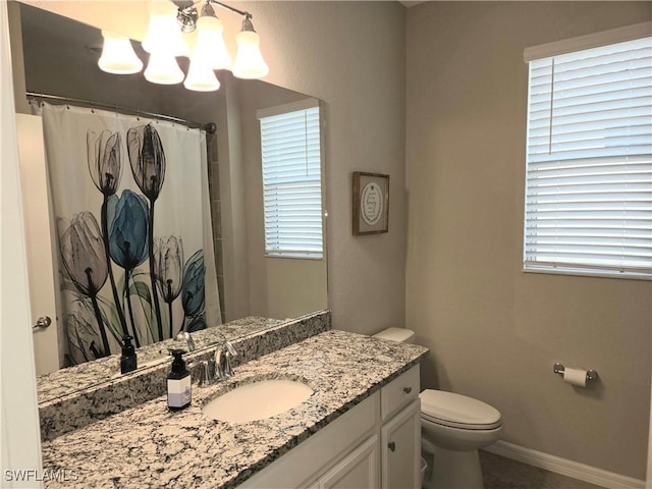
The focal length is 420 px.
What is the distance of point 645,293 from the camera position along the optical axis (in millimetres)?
2148

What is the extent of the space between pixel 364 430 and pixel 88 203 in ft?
3.76

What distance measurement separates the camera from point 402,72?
2.78 metres

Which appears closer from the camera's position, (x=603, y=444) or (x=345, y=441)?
(x=345, y=441)

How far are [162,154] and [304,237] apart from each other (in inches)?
32.0

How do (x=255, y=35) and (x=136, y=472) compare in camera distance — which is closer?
(x=136, y=472)

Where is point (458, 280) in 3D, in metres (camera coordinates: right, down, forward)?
(0.85, 0.23, 2.71)

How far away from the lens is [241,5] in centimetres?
167

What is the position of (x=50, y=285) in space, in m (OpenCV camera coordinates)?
(-0.74, 0.11, 1.14)

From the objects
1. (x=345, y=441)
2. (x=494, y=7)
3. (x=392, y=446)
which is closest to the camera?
(x=345, y=441)

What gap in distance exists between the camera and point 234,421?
4.53ft

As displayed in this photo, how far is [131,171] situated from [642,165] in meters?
2.34

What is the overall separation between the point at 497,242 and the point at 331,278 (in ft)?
3.53

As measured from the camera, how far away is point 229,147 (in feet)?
5.57

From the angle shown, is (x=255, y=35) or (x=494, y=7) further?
(x=494, y=7)

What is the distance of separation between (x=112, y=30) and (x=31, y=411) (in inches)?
45.3

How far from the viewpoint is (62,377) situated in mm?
1181

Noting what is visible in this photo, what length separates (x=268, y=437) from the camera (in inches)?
43.6

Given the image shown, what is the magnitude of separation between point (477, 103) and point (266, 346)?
190 cm

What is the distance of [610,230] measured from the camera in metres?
2.22

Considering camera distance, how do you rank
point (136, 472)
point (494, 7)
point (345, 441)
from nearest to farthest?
point (136, 472)
point (345, 441)
point (494, 7)

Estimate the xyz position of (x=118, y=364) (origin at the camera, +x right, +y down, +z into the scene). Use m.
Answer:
(-0.64, 0.37, 1.30)

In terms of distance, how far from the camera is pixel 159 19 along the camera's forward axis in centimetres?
133
